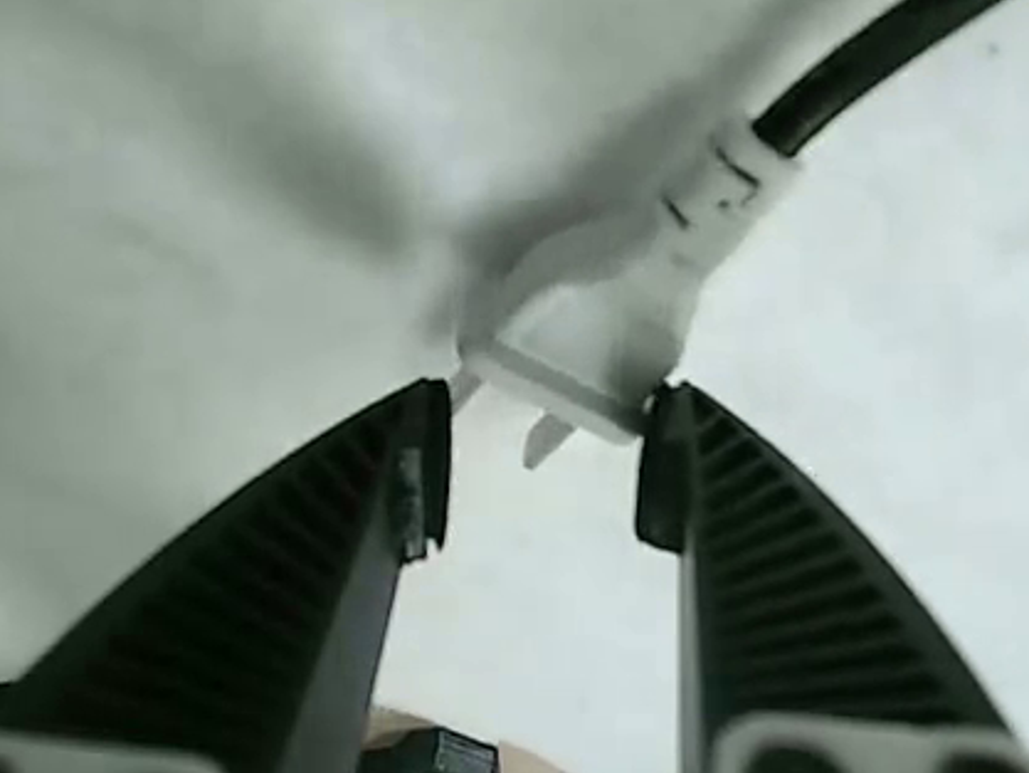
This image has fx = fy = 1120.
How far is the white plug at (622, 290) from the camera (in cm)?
11.6
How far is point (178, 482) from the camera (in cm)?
16.4
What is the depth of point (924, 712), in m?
0.08
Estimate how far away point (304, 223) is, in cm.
12.8
